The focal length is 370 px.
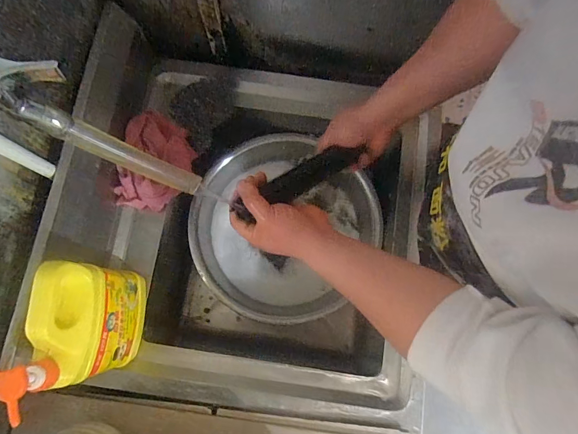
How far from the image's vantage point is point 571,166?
26.0 cm

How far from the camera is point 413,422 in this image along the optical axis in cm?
57.5

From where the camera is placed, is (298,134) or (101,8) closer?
(101,8)

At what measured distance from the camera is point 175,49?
0.704 metres

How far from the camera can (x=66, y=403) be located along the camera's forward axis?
53.1 centimetres

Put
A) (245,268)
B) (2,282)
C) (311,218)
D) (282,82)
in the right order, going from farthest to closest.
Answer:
(245,268) > (282,82) > (2,282) > (311,218)

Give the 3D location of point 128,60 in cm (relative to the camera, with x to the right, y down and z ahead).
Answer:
(-28.2, -27.4, 64.0)

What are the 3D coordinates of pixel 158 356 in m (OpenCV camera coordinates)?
(-0.214, 0.228, 0.594)

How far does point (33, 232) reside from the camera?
535mm

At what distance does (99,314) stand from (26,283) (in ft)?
0.384

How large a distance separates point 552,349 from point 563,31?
0.747 feet

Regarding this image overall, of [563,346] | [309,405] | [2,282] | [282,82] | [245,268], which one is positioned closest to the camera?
[563,346]

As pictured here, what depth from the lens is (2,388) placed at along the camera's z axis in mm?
357

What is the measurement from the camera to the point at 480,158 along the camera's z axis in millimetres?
353

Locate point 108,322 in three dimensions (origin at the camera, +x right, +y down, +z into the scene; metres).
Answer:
(-0.243, 0.141, 0.486)

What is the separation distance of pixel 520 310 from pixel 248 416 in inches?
16.97

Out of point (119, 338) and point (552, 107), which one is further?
point (119, 338)

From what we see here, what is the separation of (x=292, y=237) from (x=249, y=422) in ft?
1.088

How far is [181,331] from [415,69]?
649 mm

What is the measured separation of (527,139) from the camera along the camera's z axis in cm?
32.8

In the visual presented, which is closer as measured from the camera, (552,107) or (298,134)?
(552,107)

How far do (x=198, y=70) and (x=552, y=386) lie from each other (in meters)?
0.691

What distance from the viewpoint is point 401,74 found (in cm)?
50.0
